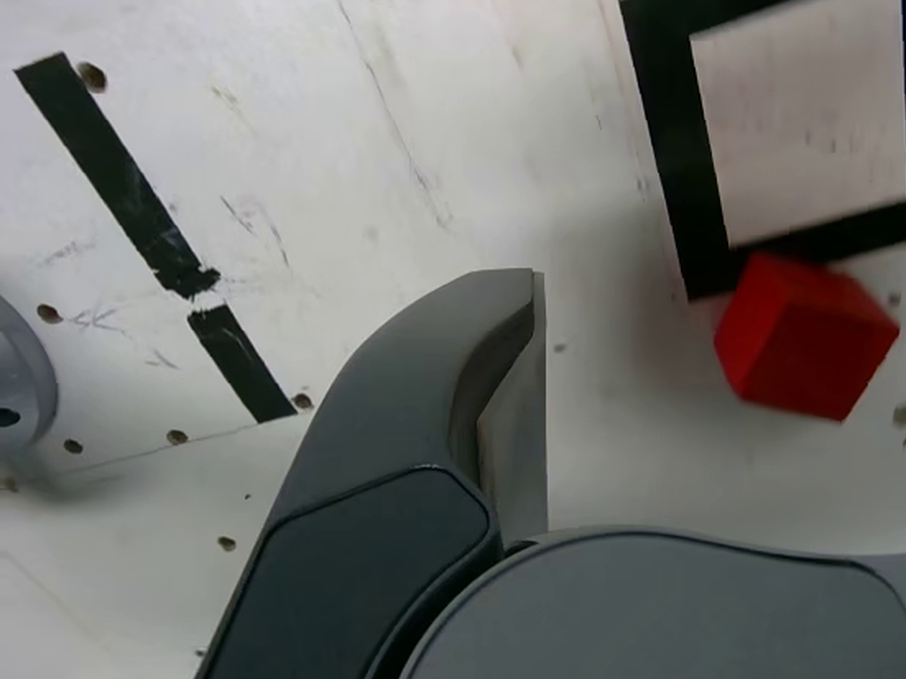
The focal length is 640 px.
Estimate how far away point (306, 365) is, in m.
0.260
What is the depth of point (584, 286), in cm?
23.7
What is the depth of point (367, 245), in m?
0.232
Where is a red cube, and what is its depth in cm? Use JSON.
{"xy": [806, 339], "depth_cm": 20.2}
